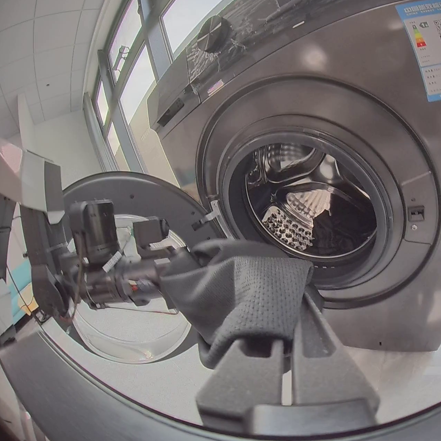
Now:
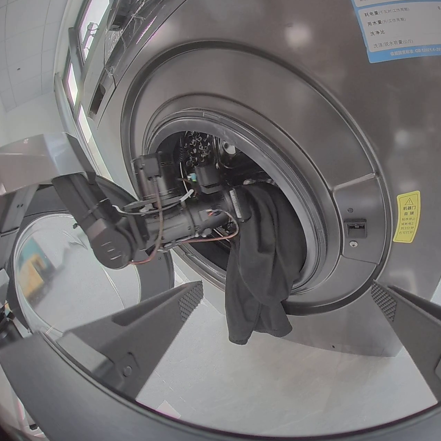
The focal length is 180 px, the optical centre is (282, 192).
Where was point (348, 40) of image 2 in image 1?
[414, 85]
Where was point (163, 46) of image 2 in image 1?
[264, 73]
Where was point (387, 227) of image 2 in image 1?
[438, 210]
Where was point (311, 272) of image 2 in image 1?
[376, 259]
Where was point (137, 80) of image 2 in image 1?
[228, 98]
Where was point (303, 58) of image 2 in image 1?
[383, 94]
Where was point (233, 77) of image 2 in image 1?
[330, 104]
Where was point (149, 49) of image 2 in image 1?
[247, 75]
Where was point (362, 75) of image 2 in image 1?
[422, 107]
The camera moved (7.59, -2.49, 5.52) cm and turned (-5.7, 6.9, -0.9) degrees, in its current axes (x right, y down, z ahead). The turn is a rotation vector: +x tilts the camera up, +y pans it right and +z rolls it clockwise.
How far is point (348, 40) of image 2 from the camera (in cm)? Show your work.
In image 1: (414, 85)
Lens distortion: too large to triangulate
Estimated depth ≈ 8.8 cm
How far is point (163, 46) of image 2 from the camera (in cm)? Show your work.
In image 1: (264, 73)
Lens distortion: too large to triangulate
Estimated depth ≈ 12.9 cm
